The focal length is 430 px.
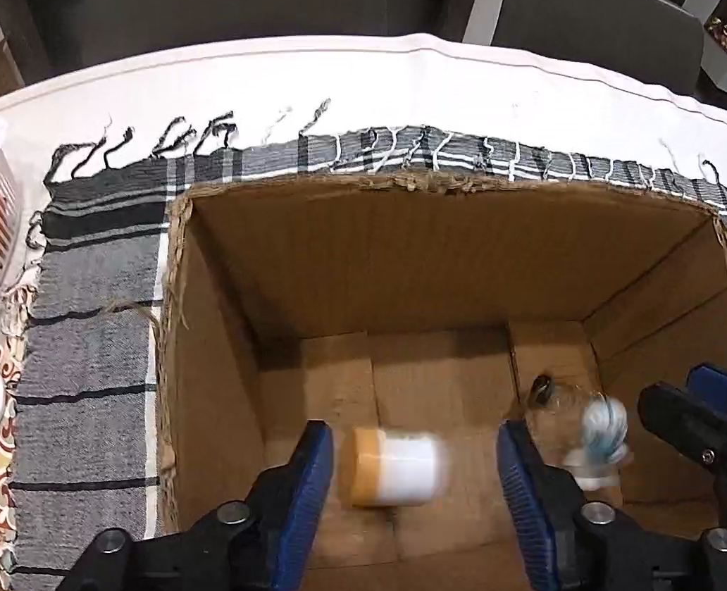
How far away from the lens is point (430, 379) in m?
0.259

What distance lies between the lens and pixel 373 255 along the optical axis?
0.176 meters

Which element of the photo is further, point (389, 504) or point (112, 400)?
point (112, 400)

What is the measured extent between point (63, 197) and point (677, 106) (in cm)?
74.0

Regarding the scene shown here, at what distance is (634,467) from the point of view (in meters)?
0.218

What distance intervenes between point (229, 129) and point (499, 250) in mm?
277

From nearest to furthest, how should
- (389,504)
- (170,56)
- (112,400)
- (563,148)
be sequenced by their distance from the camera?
(389,504)
(112,400)
(563,148)
(170,56)

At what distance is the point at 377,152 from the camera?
1.130ft

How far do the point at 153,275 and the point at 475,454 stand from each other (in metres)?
0.248

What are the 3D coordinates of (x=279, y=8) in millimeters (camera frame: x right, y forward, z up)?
(-104, 406, 325)

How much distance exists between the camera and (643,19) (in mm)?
441

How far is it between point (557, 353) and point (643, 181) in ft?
0.791

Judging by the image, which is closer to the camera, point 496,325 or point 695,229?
point 695,229

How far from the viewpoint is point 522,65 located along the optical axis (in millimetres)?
433

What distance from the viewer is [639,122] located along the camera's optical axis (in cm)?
41.6

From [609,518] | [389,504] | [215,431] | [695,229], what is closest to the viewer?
[609,518]

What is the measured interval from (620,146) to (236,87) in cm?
40.1

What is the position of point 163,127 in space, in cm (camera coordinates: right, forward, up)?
(-18.9, 35.1, 15.7)

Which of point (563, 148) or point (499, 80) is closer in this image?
point (563, 148)

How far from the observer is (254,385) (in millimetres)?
229

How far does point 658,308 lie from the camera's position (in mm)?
203

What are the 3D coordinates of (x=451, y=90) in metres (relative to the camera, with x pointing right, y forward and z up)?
(0.083, 0.395, 0.207)

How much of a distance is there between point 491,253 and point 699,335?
122mm
